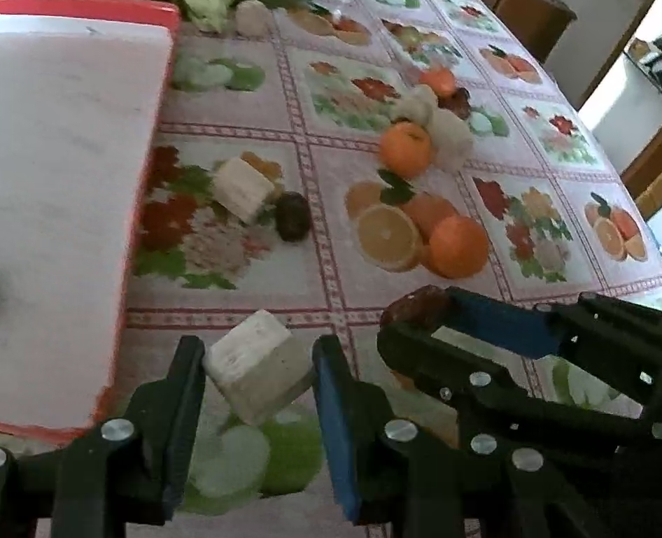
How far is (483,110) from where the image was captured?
15.10 inches

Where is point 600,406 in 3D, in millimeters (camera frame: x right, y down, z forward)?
(190, 96, 245)

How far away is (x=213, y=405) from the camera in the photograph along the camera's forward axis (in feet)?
0.550

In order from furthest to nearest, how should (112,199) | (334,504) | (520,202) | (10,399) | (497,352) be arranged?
(520,202) → (497,352) → (112,199) → (334,504) → (10,399)

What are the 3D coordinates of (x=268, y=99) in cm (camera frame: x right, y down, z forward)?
(-4.1, -11.7, 27.8)

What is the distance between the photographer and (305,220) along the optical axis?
220 mm

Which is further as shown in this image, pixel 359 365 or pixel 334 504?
pixel 359 365

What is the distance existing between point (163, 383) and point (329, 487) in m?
0.106

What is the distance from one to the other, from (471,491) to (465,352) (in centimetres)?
7.2

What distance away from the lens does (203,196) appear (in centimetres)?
21.9

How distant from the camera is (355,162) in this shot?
0.900ft

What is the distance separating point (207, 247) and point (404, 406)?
124mm

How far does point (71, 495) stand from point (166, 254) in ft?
0.496

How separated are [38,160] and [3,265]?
0.069 m

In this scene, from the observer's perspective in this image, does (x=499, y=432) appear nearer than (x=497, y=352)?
Yes

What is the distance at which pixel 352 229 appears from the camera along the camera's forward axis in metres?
0.244

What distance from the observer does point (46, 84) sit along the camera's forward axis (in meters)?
0.218

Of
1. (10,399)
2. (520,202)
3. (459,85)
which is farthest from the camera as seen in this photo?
(459,85)

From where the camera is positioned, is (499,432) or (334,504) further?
(334,504)

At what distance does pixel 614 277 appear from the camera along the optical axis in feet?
1.044

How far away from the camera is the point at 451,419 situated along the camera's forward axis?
20.3 cm

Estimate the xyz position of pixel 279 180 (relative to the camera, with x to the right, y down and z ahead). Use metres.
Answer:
(-0.029, -0.051, 0.243)

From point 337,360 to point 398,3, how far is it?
527mm
